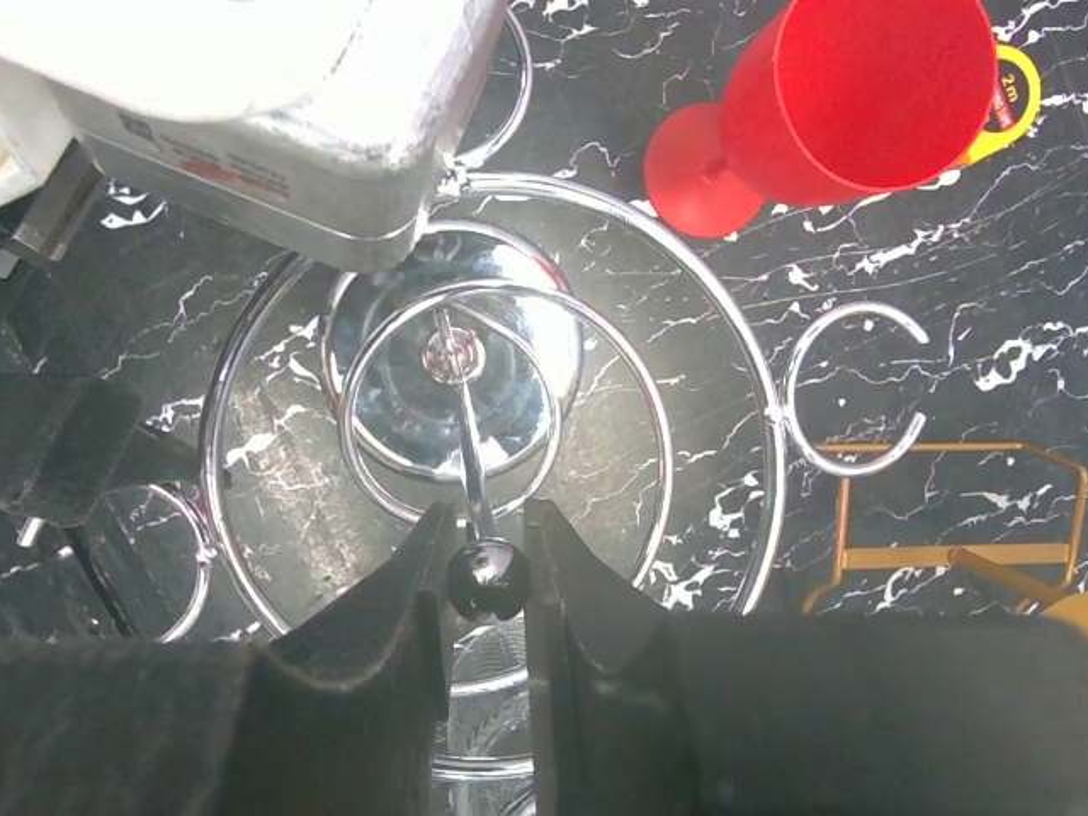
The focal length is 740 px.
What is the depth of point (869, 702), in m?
0.038
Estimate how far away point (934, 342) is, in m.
0.452
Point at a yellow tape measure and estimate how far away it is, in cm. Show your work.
Position in the image: (1017, 77)
Edge pixels: (994, 151), (1026, 56)
Size in the image = √((1026 - 994)² + (151 - 56)²) = 100 px
Physical size ≈ 5.5 cm
Depth = focal length · physical size / size in the image = 740 · 5.5 / 100 = 40.7 cm
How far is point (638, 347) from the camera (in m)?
0.430
